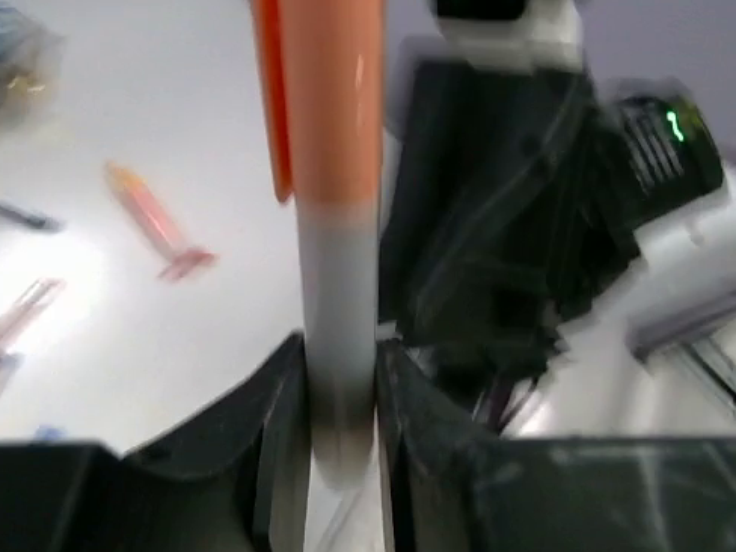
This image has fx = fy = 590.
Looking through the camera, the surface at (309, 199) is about 9.5 cm away.
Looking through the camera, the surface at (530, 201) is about 20.1 cm away.
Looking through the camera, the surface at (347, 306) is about 10.8 cm away.
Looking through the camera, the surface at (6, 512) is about 3.2 cm away.
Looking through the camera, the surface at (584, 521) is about 3.1 cm away.
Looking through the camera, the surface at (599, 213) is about 27.1 cm away.
